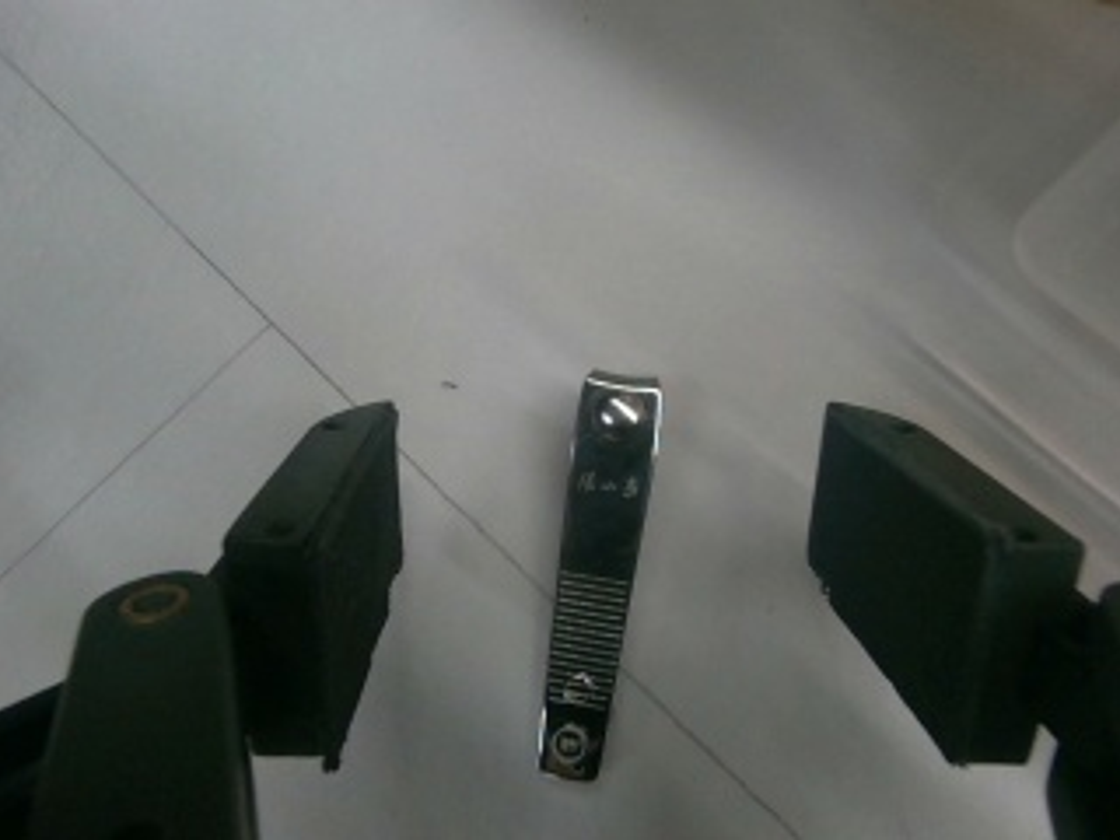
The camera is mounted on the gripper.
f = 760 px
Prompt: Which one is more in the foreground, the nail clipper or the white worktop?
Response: Closer: the nail clipper

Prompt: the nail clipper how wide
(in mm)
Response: The nail clipper: about 10 millimeters.

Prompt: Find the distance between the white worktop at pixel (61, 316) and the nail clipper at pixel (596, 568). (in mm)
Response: Approximately 102 millimeters.

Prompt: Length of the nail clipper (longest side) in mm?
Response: around 57 millimeters

